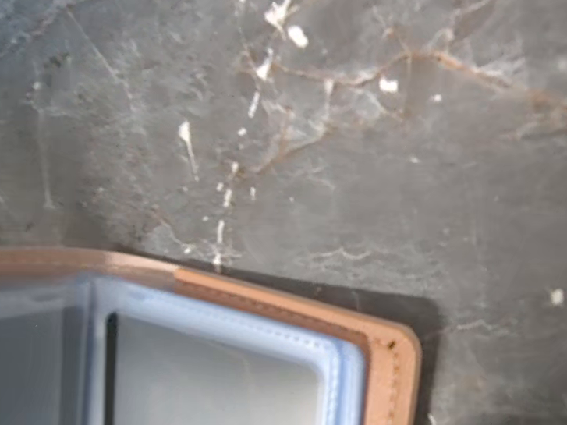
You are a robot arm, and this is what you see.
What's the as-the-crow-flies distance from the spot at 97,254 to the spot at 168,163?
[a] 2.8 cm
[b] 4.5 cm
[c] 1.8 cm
[a]
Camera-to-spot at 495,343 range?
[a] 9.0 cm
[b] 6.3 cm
[a]
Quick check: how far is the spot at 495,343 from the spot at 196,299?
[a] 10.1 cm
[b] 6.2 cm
[b]
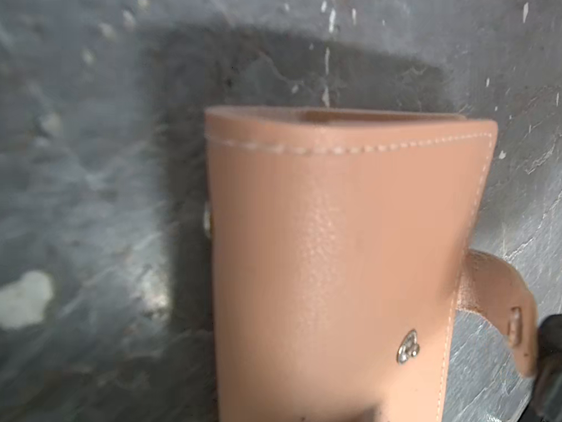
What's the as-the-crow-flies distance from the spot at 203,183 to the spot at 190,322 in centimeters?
2.3 cm
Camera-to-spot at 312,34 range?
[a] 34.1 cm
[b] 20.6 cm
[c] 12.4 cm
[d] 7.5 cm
[d]
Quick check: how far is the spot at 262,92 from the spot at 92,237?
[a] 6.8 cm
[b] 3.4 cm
[b]
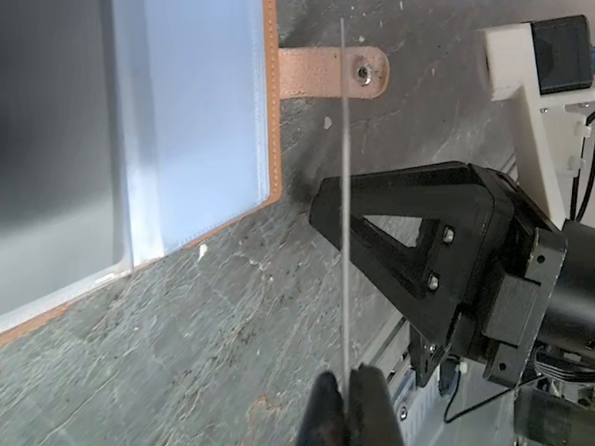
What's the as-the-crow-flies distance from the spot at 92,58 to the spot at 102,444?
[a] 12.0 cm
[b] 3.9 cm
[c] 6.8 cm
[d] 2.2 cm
[a]
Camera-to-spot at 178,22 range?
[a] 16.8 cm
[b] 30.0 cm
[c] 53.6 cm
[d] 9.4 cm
[a]
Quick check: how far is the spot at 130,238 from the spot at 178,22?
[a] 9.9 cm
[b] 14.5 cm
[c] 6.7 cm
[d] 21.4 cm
[c]
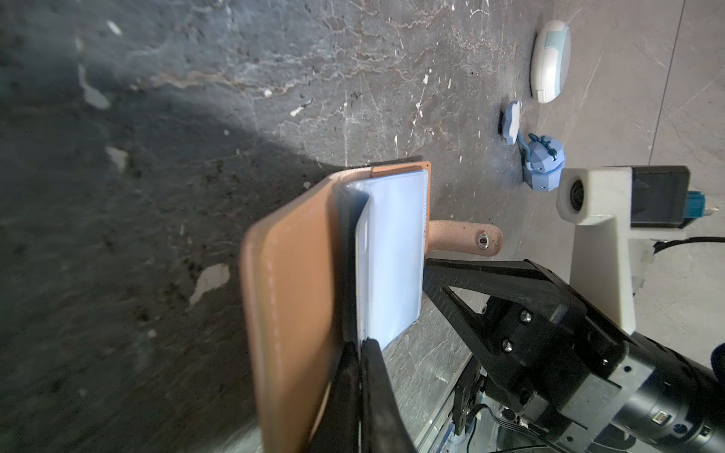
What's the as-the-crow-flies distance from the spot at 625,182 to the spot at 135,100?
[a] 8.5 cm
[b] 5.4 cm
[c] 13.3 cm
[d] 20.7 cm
[d]
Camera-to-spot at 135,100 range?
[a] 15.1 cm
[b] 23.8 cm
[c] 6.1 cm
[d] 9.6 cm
[c]
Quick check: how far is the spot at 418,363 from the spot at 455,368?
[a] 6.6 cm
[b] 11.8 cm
[b]
